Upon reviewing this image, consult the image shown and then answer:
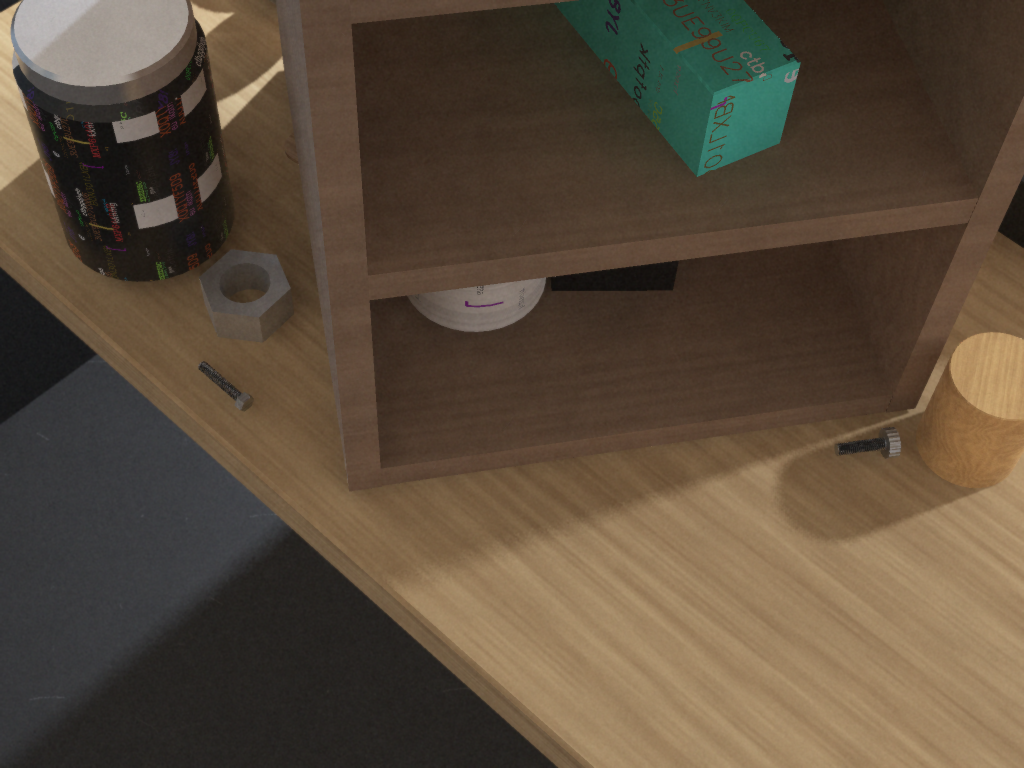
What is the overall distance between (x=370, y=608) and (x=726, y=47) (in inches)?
36.50

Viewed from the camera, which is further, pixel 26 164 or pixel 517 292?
pixel 26 164

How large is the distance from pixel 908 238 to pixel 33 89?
0.385 meters

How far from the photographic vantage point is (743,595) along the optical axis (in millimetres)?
660

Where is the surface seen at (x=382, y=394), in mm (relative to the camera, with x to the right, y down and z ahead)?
(-59, 5, 692)

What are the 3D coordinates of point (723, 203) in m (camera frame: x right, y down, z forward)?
(0.082, -0.070, 0.584)

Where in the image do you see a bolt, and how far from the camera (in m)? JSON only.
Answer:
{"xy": [227, 387], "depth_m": 0.705}

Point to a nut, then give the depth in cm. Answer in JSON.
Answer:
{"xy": [246, 277], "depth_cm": 73.8}

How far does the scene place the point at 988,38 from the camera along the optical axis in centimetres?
56.5

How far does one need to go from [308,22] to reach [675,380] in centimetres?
30.4

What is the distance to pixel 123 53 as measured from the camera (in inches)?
25.36

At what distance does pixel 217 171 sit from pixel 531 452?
20.2 centimetres

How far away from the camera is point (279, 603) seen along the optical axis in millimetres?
1406

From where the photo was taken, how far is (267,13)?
858mm

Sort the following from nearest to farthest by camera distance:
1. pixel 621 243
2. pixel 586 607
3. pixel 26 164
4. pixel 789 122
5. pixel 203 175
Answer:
pixel 621 243
pixel 789 122
pixel 586 607
pixel 203 175
pixel 26 164

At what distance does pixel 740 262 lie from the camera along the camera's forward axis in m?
0.745

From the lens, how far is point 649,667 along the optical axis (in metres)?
0.639

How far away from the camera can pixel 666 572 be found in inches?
26.18

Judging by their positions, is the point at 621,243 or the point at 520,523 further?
the point at 520,523
